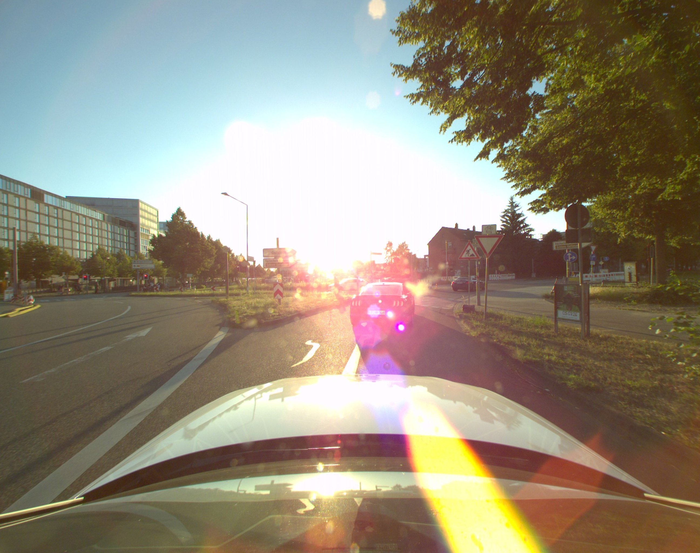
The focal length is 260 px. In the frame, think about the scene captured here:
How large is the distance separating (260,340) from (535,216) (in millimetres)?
7902

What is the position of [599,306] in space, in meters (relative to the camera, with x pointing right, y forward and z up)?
(10.83, 11.60, -1.38)

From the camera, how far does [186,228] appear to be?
46.8 m

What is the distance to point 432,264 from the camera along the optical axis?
6718cm

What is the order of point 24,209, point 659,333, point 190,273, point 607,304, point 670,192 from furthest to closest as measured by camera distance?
1. point 24,209
2. point 190,273
3. point 607,304
4. point 670,192
5. point 659,333

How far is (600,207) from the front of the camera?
11.3 meters

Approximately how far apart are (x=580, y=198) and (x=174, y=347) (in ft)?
32.8

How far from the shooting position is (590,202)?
5.82 meters

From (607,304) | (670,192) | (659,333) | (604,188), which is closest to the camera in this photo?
(659,333)

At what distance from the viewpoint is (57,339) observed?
7363 millimetres

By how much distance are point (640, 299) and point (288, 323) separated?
15.1 m

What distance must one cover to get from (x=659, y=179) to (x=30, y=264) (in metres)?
91.1

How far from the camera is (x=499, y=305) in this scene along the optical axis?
1341 centimetres

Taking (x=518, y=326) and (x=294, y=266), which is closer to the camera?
(x=518, y=326)

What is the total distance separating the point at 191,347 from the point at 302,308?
20.4ft

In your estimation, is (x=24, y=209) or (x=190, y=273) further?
(x=24, y=209)

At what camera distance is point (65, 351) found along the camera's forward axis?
5970 millimetres

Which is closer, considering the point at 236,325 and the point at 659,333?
the point at 659,333

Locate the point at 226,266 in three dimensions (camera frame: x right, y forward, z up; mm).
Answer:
(-33170, 67679, 2160)

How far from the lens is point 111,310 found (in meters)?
15.1

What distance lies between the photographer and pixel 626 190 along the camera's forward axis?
22.6 ft

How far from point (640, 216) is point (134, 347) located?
18.2 metres

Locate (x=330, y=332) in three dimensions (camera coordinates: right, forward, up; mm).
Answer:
(-716, 7783, -1676)
